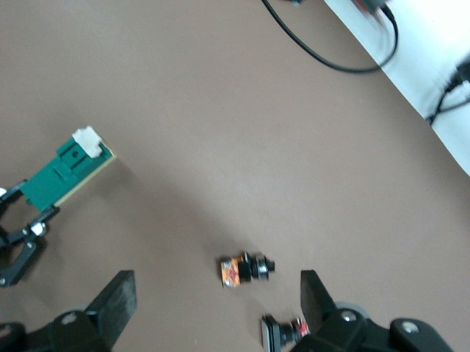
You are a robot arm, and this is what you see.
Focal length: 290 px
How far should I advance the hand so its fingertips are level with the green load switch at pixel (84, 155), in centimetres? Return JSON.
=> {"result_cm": 20.9}
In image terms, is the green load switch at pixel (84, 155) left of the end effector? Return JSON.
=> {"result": true}
